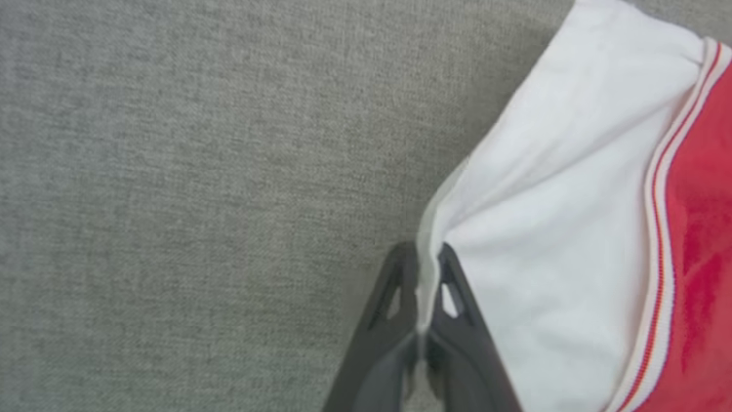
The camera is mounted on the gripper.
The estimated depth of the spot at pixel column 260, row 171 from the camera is 13.8cm.
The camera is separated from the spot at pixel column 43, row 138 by 12.4cm.
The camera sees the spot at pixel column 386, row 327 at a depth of 8.0cm.
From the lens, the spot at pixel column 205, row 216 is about 13.3cm away.
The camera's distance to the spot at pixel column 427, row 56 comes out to 15.4cm.
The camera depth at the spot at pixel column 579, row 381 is 15.4cm.
